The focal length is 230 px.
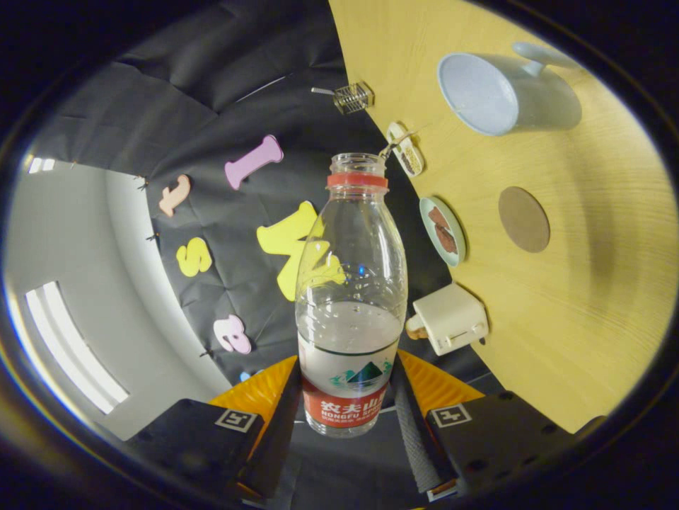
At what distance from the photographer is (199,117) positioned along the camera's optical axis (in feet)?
2.73

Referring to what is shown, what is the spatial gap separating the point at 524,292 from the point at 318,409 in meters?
0.36

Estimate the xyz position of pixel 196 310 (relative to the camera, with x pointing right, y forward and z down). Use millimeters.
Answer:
(-826, 1118, 357)

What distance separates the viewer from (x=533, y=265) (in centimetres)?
23.8

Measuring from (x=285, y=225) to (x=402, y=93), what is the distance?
0.66 meters

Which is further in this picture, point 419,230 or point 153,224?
point 153,224

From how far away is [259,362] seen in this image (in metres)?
1.03

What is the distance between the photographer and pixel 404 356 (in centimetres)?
12.0

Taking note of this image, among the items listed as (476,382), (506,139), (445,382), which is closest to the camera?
(445,382)

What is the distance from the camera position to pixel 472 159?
28.7 cm

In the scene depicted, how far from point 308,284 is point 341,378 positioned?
56mm

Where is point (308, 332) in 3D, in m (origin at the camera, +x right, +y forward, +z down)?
(-0.014, 0.101, 0.041)

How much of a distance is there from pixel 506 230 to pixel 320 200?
25.24 inches

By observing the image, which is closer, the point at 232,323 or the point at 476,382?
the point at 476,382

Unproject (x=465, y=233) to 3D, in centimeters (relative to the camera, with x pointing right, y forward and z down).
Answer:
(27.0, 44.8, -5.6)

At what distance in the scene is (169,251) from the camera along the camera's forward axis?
3.693 ft

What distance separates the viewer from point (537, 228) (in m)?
0.20

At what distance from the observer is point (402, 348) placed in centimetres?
77.9

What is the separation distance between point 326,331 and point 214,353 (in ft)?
4.67

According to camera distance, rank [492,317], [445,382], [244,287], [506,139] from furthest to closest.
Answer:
[244,287] > [492,317] > [506,139] > [445,382]

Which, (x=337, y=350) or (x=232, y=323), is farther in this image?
(x=232, y=323)

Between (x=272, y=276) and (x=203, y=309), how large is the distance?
56.5cm

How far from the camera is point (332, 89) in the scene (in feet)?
1.58
